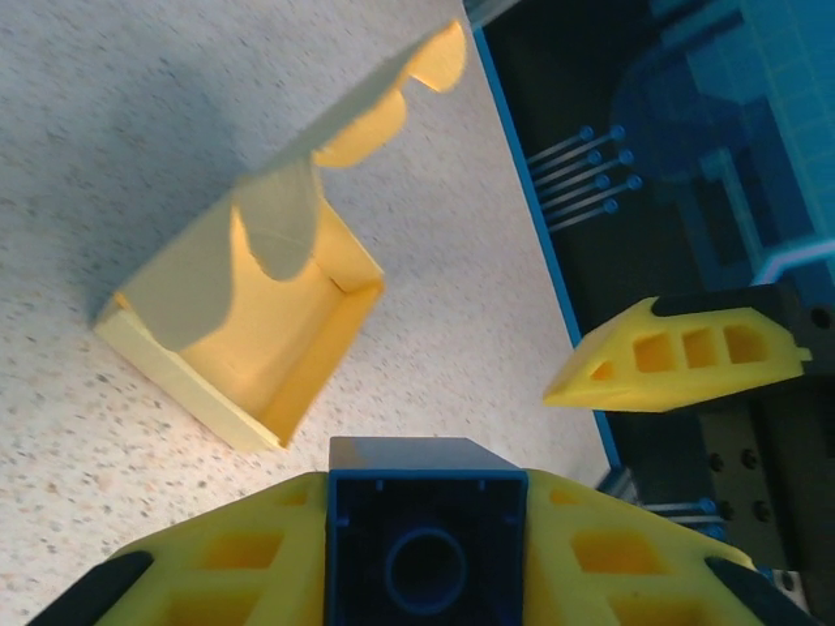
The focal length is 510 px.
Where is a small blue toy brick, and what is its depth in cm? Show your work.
Location: (424, 511)
Edges: (326, 531), (522, 533)
Apparent span = √((522 − 326)² + (533 − 531)²) = 196 px
Actual span ≈ 2.9 cm
Depth = focal length × actual span / apparent span = 510 × 2.9 / 196 = 7.5 cm
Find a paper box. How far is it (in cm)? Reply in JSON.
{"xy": [248, 309], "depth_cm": 31.8}
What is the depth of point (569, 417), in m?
0.632
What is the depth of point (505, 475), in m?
0.080
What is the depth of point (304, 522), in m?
0.071
